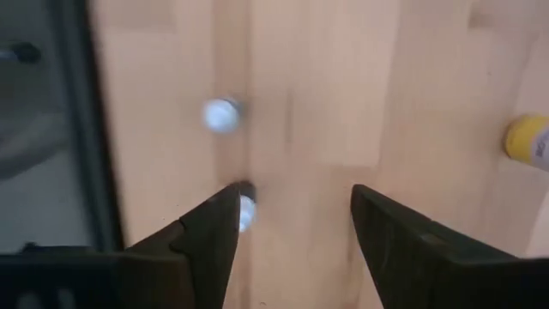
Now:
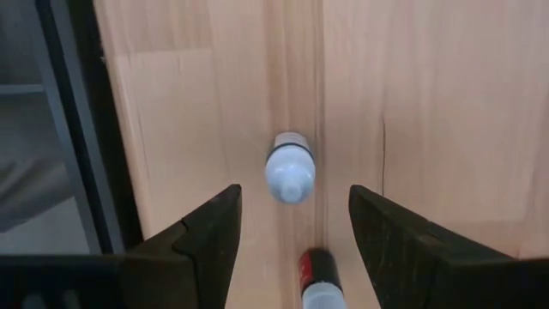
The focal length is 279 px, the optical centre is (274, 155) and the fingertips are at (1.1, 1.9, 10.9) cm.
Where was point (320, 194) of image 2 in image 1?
[246, 138]
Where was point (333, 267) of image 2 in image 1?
[254, 194]
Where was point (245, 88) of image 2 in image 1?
[197, 61]
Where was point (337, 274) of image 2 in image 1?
[256, 199]
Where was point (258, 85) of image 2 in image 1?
[206, 60]
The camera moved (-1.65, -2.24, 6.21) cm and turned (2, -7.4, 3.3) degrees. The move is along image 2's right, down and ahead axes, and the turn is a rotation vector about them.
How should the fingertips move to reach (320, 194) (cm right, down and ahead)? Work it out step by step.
In image 1: (246, 138)
Lens distortion: small
With the camera's turn undone = (246, 138) rotated by (-2, 7.4, -3.3) degrees = (281, 148)
Disparity in y = 148 - 194 = -46 px
Pixels from centre = 148 - 155 = -7 px
Depth = (focal length × move down - pixels from centre × move ahead) / disparity = (279 × (-2.24) - (-7) × 6.21) / (-46) = (-624.96 - (-43.47)) / (-46) = -581.49 / (-46) = 12.6 cm
Right of the camera = (x - centre x) × depth / focal length = (320 - 274) × 12.6 / 279 = 2.1 cm
Down from the camera = (y - centre y) × depth / focal length = (194 - 155) × 12.6 / 279 = 1.8 cm
Offset = (right, down, depth) - fingertips = (2.1, 1.8, 12.6) - (1.1, 1.9, 10.9) = (1.0, -0.1, 1.7) cm
Between the fingers? no
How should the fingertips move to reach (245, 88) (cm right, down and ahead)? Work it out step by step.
In image 1: (197, 61)
Lens distortion: small
With the camera's turn undone = (197, 61) rotated by (-2, 7.4, -3.3) degrees = (230, 78)
Disparity in x = 230 - 245 = -15 px
Pixels from centre = 230 - 274 = -44 px
Depth = (focal length × move right - pixels from centre × move ahead) / disparity = (279 × (-1.65) - (-44) × 6.21) / (-15) = (-460.35 - (-273.24)) / (-15) = -187.11 / (-15) = 12.5 cm
Right of the camera = (x - centre x) × depth / focal length = (245 - 274) × 12.5 / 279 = -1.3 cm
Down from the camera = (y - centre y) × depth / focal length = (88 - 155) × 12.5 / 279 = -3.0 cm
Offset = (right, down, depth) - fingertips = (-1.3, -3.0, 12.5) - (1.1, 1.9, 10.9) = (-2.4, -4.9, 1.6) cm
Between the fingers? no
